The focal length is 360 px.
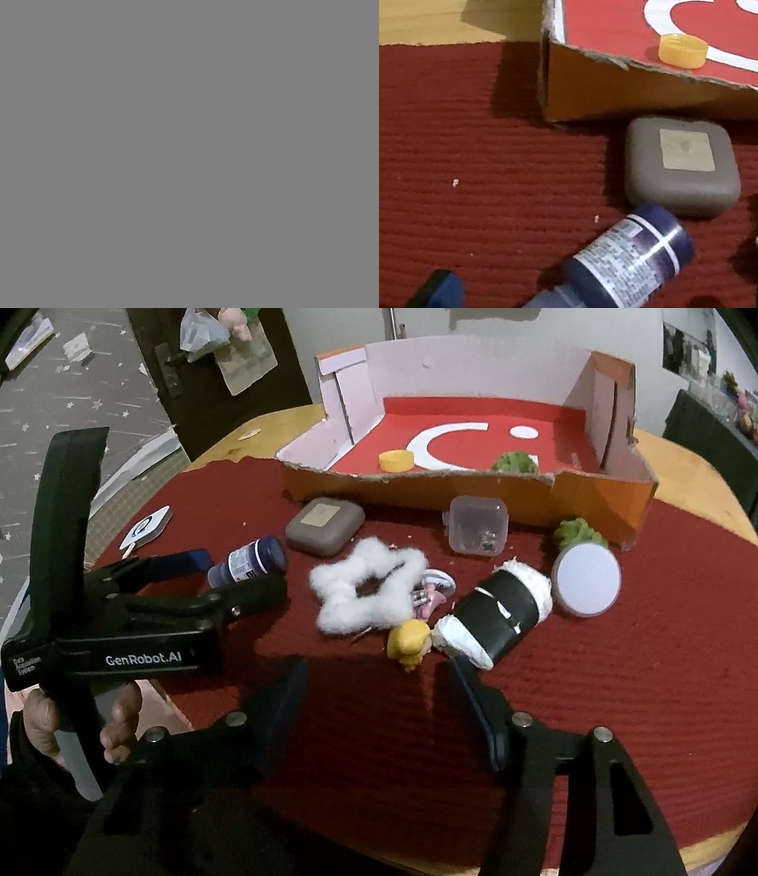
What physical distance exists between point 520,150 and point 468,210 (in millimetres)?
39

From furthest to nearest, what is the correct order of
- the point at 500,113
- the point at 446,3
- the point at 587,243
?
the point at 446,3, the point at 500,113, the point at 587,243

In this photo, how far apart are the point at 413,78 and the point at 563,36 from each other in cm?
10.3

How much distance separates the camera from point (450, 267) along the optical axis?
13.0 cm

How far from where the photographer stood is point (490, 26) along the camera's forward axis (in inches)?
9.99

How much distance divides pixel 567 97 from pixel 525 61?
6.8 centimetres

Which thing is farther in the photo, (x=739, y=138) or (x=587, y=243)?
(x=739, y=138)

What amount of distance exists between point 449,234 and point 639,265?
0.078 m

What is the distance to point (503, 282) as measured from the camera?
127mm

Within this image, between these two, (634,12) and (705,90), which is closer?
(705,90)

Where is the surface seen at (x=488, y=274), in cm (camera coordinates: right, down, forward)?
(-3.1, 4.5, 12.8)

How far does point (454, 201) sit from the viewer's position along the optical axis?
150 mm

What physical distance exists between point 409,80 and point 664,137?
0.155 metres

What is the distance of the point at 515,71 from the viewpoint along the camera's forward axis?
21.0 cm

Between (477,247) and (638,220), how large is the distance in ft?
0.212

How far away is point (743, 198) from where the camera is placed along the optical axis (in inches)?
5.89

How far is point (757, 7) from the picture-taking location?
0.288m

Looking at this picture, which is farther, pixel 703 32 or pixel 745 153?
pixel 703 32

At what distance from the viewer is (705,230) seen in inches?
5.47

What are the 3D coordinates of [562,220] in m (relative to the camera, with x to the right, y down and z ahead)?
(-0.002, 0.027, 0.144)

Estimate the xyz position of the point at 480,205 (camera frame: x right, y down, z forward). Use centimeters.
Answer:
(-3.8, 2.2, 14.9)

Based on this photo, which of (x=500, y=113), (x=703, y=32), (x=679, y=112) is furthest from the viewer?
(x=703, y=32)

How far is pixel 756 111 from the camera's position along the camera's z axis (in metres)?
0.159
